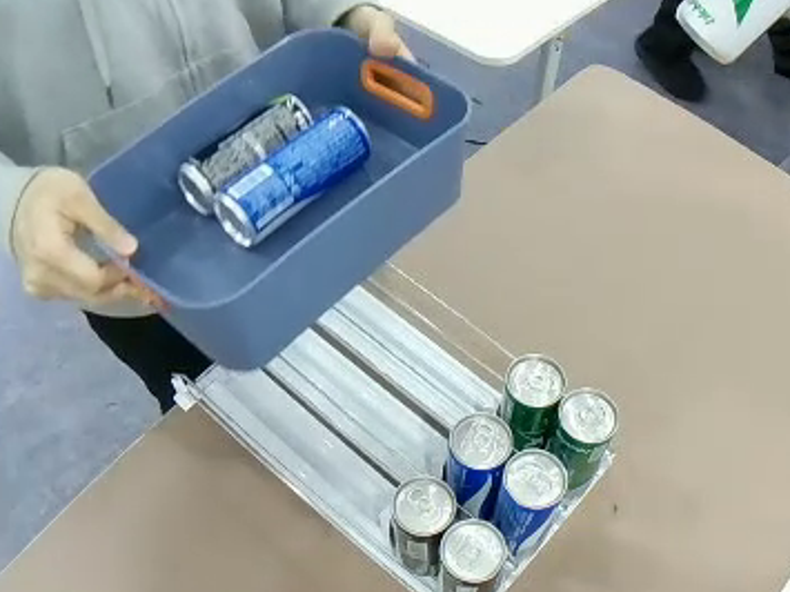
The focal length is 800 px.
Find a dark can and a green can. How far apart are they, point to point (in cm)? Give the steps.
Dark can: at (245, 148), depth ≈ 61.6 cm
Green can: at (586, 410), depth ≈ 66.9 cm
Offset across the image ≈ 35.5 cm
Depth offset = 66.9 - 61.6 = 5.3 cm
Total distance = √(offset across the image² + depth offset²) = √(35.5² + 5.3²) = 35.9 cm
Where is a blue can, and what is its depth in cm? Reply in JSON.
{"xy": [330, 152], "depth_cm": 63.0}
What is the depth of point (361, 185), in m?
0.664
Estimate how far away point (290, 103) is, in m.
0.631
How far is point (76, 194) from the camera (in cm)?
51.4
